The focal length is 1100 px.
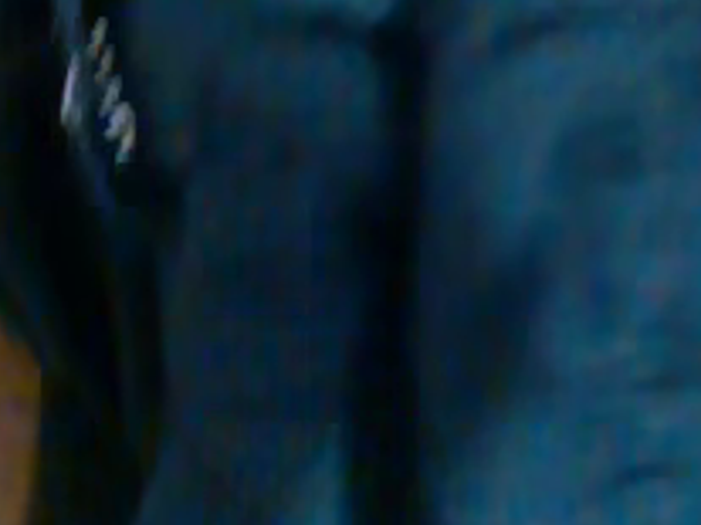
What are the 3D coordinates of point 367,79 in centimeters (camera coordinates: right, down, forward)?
(0.2, -2.2, 13.0)

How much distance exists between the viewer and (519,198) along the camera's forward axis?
129mm

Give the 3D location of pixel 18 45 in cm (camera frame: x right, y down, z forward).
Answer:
(-4.5, -2.9, 14.9)

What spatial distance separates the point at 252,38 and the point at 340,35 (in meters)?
0.01

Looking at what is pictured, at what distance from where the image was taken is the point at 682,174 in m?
0.14

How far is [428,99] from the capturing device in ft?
0.42

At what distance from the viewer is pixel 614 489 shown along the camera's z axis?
0.14 metres

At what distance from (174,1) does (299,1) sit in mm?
15

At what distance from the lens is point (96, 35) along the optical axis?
12.7cm

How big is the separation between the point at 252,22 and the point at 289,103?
0.034 ft

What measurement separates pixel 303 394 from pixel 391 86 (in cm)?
3.7

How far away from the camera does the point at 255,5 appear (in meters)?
0.13

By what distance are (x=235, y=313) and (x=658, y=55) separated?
6.2 cm

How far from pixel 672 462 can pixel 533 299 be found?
3.0 centimetres

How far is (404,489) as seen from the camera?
0.13 m

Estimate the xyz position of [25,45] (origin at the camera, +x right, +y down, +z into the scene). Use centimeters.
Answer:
(-4.4, -2.9, 14.9)

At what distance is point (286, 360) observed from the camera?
128 mm

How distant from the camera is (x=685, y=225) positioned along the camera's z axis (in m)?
0.14
